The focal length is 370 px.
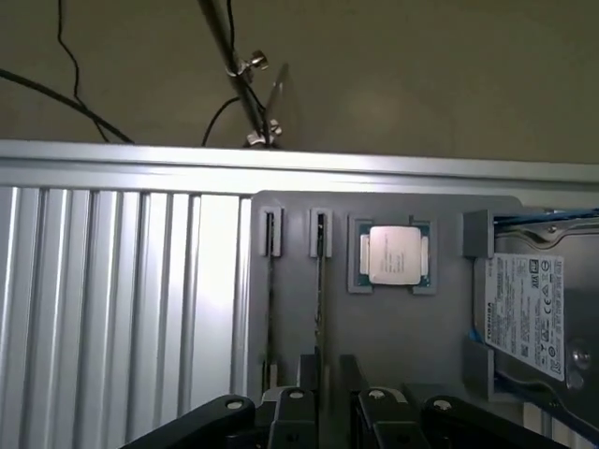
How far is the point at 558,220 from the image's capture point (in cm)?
19.0

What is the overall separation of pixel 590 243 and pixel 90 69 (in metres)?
1.406

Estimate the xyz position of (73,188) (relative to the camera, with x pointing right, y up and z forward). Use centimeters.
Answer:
(-18.1, 3.3, 29.4)

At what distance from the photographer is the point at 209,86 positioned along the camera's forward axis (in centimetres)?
118.2

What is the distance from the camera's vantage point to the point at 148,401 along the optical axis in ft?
0.933

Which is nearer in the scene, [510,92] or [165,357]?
[165,357]

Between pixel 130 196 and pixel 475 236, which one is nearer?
pixel 475 236

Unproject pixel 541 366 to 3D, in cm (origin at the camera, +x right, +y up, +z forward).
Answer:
(12.8, -7.2, 19.1)

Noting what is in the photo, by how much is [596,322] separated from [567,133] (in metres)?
1.318

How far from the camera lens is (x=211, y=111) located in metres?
1.172

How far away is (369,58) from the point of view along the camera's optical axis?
120.7 centimetres

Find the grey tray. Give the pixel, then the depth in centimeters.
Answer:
(412, 342), 27.3 centimeters

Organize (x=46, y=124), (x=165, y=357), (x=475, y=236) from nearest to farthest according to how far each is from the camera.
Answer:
(x=475, y=236)
(x=165, y=357)
(x=46, y=124)

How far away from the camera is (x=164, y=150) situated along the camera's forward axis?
29.3 centimetres

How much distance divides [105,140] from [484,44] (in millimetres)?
1286

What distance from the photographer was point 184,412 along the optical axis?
0.285 m

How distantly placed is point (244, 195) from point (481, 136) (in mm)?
1129

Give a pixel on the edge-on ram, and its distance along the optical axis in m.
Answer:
(319,300), 0.273 m

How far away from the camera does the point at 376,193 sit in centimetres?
28.1
